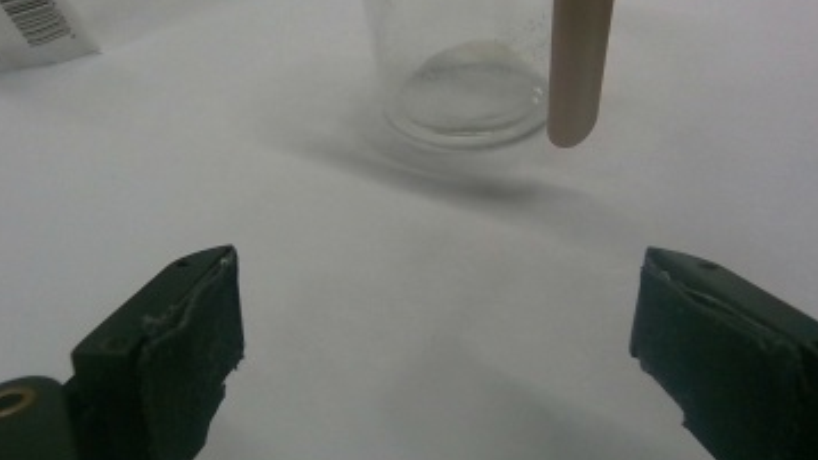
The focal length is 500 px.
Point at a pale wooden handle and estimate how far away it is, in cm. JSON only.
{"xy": [582, 48], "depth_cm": 13.9}
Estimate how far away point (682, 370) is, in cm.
8.0
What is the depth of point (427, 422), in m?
0.129
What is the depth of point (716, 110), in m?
0.198
